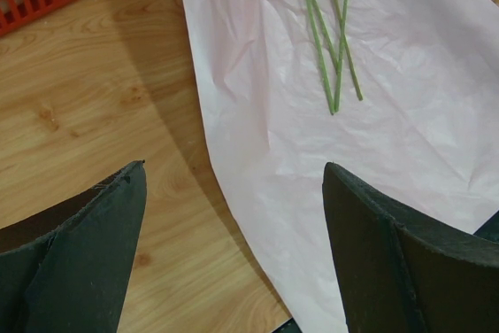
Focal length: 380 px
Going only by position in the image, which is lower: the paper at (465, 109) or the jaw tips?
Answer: the jaw tips
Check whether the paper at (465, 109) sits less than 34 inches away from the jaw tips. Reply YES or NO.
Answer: YES
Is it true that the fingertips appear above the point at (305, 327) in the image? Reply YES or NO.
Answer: YES
